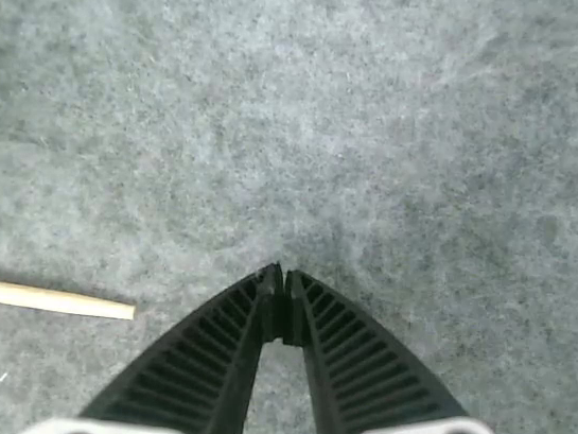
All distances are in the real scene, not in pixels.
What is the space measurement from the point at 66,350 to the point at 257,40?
0.350ft

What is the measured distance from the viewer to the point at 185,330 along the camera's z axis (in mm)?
100

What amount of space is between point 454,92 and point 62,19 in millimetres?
121

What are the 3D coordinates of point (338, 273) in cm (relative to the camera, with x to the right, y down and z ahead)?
(1.4, 1.6, 13.8)

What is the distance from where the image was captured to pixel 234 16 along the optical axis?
0.145 metres

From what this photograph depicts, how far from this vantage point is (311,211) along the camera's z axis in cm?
13.9

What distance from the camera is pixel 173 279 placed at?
142 mm

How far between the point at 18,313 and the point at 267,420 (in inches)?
3.11

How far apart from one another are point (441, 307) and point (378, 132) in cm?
5.3

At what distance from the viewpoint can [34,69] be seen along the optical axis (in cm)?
14.9

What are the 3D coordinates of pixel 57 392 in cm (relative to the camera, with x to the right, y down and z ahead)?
(-6.6, 5.0, 14.3)

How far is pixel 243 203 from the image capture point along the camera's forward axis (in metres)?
0.141

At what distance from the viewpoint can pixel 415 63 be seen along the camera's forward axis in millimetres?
139

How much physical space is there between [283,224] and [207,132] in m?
0.036

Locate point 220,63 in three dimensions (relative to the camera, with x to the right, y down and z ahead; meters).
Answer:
(-0.021, -0.046, 0.144)

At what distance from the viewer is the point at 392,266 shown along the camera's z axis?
0.136 meters

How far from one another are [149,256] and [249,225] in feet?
0.101

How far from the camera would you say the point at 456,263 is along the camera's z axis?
5.30 inches
